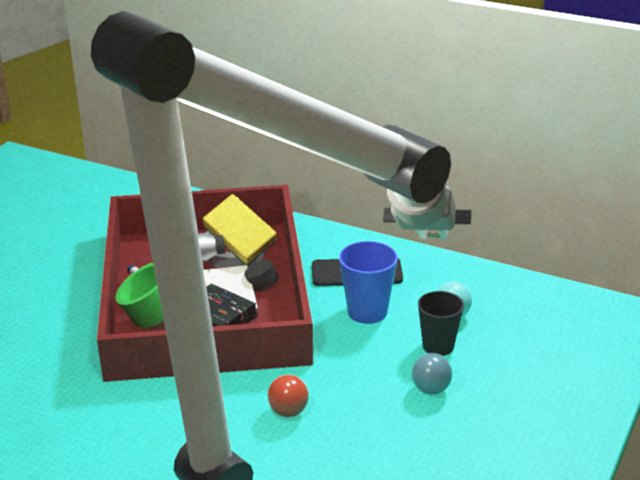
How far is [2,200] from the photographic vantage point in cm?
202.1

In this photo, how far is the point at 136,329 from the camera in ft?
5.522

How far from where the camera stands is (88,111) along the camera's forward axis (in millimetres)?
2415

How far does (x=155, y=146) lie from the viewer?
0.956 meters

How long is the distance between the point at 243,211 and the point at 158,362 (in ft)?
1.105

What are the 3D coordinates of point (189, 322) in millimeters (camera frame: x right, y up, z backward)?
(-125, -79, -1068)

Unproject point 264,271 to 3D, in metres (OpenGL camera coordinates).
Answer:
(-0.086, -0.049, -1.738)

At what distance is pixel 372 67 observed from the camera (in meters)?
2.039

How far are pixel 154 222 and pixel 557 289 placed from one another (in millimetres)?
926

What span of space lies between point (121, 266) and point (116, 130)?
65.0cm

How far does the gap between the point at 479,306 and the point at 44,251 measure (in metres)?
0.729

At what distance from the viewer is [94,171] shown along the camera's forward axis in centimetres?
210.9

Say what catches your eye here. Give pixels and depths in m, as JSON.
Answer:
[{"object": "cap", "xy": [261, 275], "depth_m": 1.736}]

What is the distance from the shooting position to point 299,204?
2276 millimetres

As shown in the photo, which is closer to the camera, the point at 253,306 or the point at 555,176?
the point at 253,306

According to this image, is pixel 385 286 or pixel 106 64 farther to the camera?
pixel 385 286

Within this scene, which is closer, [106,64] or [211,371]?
[106,64]

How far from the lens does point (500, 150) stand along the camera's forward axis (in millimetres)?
2004
